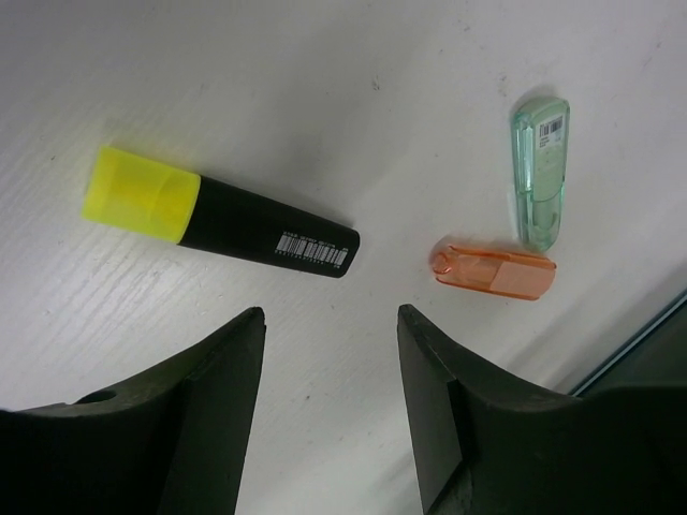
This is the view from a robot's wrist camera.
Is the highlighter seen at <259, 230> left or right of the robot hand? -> left
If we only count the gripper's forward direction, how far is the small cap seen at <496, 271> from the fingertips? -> 62 millimeters
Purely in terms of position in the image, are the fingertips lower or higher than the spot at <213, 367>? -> higher
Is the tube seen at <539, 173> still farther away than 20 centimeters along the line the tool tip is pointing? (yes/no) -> no
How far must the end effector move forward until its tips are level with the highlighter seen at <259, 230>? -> 35 millimeters
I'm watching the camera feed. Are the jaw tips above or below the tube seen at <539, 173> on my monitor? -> below
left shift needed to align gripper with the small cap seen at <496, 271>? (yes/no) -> no
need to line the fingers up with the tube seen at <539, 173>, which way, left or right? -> right
